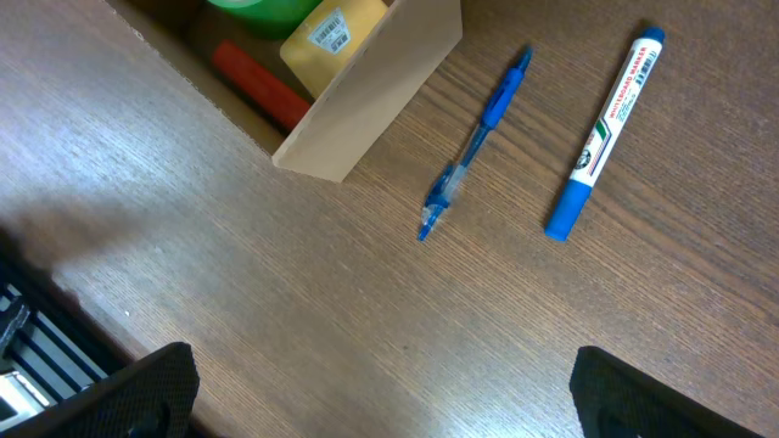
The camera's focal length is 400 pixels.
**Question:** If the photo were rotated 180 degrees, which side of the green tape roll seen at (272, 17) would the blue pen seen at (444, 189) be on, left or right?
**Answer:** left

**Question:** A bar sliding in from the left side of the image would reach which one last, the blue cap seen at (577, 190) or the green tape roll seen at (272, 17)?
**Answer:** the blue cap

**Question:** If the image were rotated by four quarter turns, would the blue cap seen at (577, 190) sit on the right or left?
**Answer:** right

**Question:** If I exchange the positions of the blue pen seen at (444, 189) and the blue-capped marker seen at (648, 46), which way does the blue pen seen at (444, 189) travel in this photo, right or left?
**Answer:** right

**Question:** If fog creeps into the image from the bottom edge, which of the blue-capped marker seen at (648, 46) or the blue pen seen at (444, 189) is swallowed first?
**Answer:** the blue pen

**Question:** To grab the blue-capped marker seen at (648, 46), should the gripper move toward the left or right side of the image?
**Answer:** right

